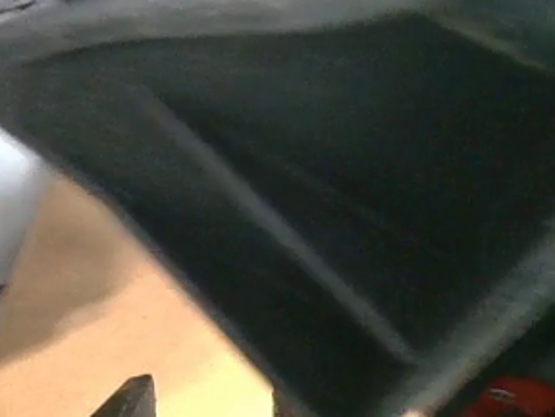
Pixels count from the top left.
depth to the point at x=230, y=78 (centimetres) ... 9
camera range to the point at x=118, y=49 (centimetres) ... 9
camera range to the point at x=26, y=166 (centimetres) ... 14
the point at x=74, y=85 depth (from camera) (centimetres) ... 10
the point at x=399, y=408 camera depth (centimetres) ... 9
est. distance the point at x=118, y=49 to the point at x=509, y=124 (centimetres) ... 4
